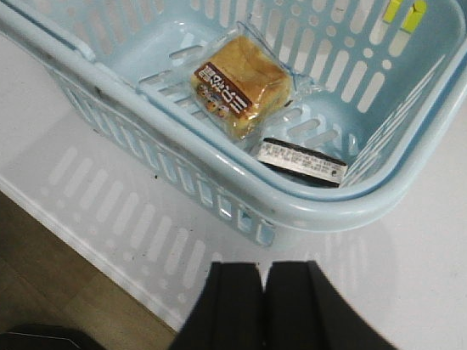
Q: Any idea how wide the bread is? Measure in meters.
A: approximately 0.076 m
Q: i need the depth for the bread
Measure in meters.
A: approximately 0.371 m
